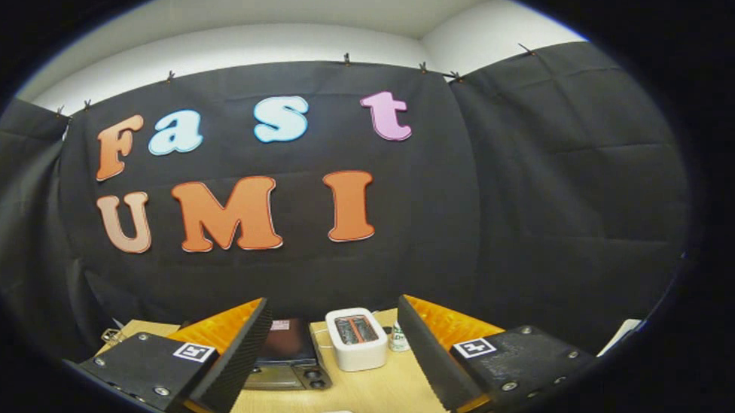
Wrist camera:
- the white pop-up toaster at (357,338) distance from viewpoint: 54.0 cm
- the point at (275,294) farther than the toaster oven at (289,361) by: 34.2 cm
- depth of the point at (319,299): 78.6 cm
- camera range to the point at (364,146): 80.4 cm
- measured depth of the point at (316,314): 78.4 cm
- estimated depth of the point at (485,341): 7.7 cm
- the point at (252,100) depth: 69.0 cm
